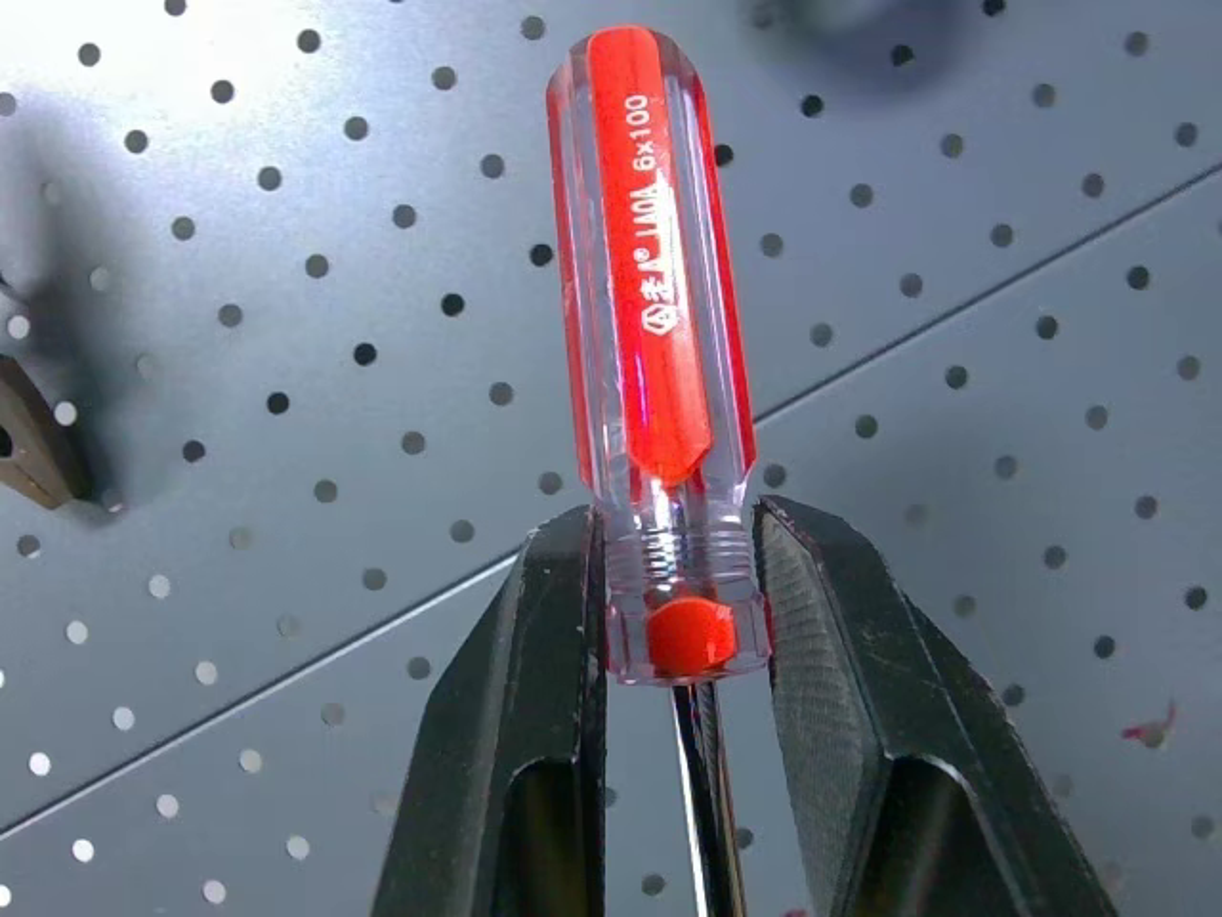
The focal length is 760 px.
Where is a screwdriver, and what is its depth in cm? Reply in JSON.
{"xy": [652, 287], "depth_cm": 10.3}
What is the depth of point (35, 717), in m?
0.224
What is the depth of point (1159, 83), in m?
0.208
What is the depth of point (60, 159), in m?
0.219
